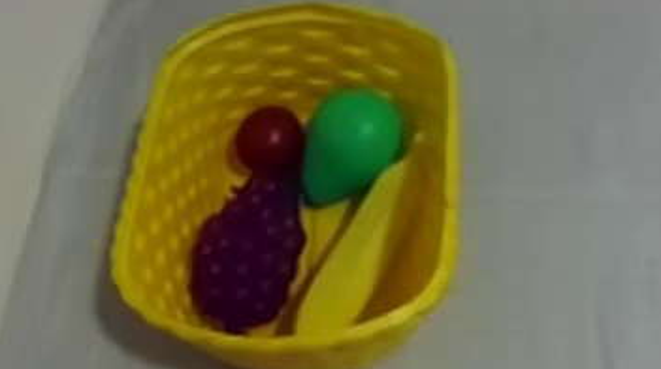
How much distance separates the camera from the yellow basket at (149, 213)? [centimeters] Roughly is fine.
about 42 centimeters
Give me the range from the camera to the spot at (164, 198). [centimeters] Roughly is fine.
about 43 centimeters
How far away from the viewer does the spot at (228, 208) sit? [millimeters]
about 458 millimeters
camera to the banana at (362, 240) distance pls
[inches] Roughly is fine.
about 17 inches
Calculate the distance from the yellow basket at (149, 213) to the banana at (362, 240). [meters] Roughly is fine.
about 0.13 meters
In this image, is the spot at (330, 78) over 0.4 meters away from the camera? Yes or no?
yes
